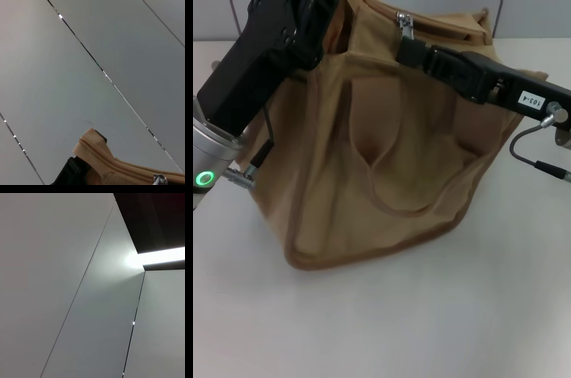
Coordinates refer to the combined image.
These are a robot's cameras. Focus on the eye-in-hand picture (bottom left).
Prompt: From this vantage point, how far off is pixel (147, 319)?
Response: I'd say 1.026 m.

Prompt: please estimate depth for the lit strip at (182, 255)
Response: The depth is 2.899 m.

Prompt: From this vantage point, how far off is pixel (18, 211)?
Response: About 0.492 m.

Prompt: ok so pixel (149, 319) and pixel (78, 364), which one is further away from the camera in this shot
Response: The more distant is pixel (149, 319).

